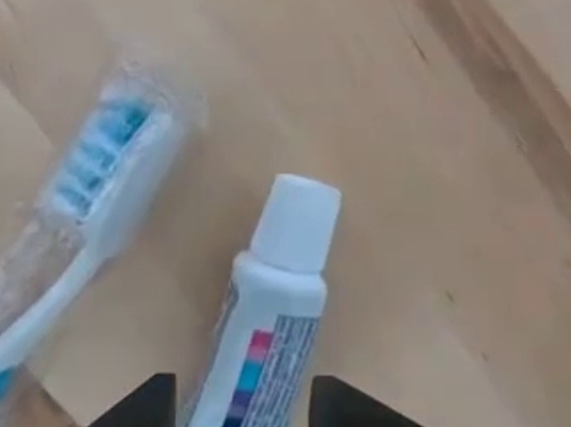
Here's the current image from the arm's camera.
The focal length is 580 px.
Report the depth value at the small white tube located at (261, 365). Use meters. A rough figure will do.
0.13 m.

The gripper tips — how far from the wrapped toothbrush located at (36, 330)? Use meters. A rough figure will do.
0.06 m.

